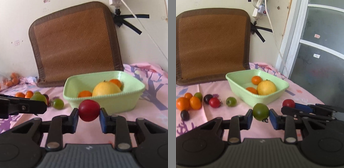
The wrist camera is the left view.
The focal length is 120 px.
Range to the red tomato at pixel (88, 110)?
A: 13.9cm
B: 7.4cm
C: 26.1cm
A
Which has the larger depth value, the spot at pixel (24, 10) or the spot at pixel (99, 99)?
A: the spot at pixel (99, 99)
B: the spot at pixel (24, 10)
B
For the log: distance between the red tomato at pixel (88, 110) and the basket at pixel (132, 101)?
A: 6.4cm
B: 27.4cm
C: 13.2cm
C
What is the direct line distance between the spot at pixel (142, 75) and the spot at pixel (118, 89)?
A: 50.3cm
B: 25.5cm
B
